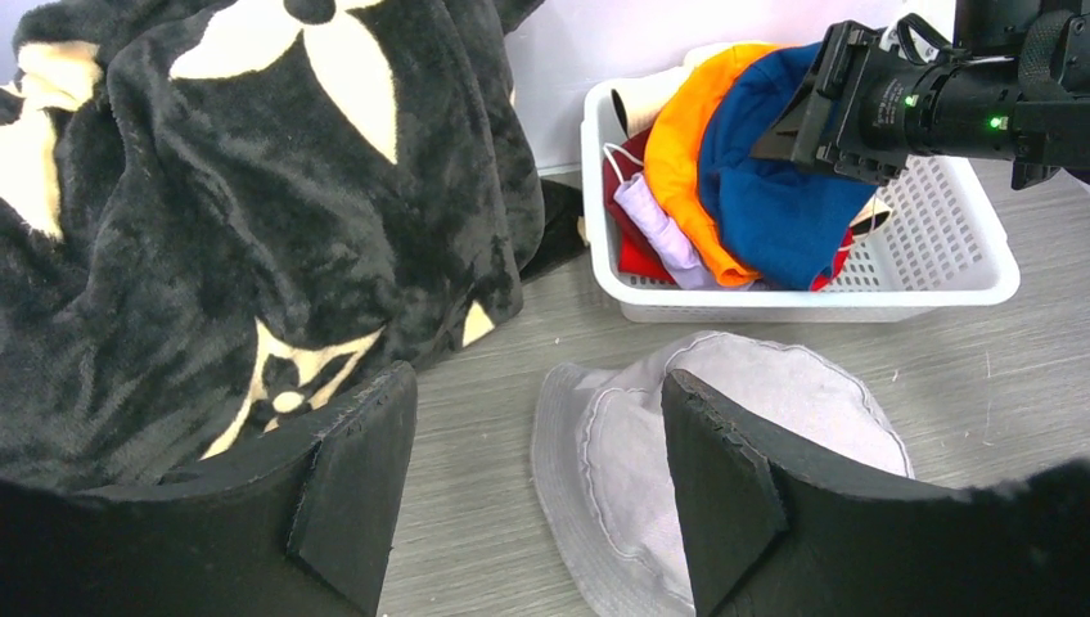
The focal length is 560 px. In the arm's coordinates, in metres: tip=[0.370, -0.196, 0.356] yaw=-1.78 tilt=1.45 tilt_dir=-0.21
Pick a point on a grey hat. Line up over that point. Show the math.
Grey hat: at (603, 485)
Spot straight below the gripper: (536, 572)
Offset right in the image ~ 0.032 m
Offset up in the image ~ 0.009 m
Image right, in the arm's axes = (cos(yaw), sin(yaw)) = (cos(-1.78), sin(-1.78)) = (-0.208, -0.978)
Image up, in the arm's axes = (-sin(yaw), cos(yaw)) = (0.978, -0.208)
Move = offset right * image right + offset up * image up = 0.032 * (-0.208, -0.978) + 0.009 * (0.978, -0.208) = (0.002, -0.033) m
New position = tip + move = (0.370, -0.196) + (0.002, -0.033) = (0.372, -0.229) m
Length of the move = sqrt(0.002**2 + (-0.033)**2) = 0.033 m
Lined up before moving (within 0.02 m)? 0.033 >= 0.02, so no
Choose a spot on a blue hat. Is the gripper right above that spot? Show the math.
Blue hat: at (782, 211)
Spot straight below the gripper: (536, 572)
Offset right in the image ~ 0.215 m
Offset up in the image ~ 0.277 m
Image right, in the arm's axes = (cos(yaw), sin(yaw)) = (cos(-1.78), sin(-1.78)) = (-0.208, -0.978)
Image up, in the arm's axes = (-sin(yaw), cos(yaw)) = (0.978, -0.208)
Move = offset right * image right + offset up * image up = 0.215 * (-0.208, -0.978) + 0.277 * (0.978, -0.208) = (0.226, -0.268) m
New position = tip + move = (0.370, -0.196) + (0.226, -0.268) = (0.596, -0.464) m
Length of the move = sqrt(0.226**2 + (-0.268)**2) = 0.351 m
Lined up (within 0.02 m)? 0.351 >= 0.02, so no
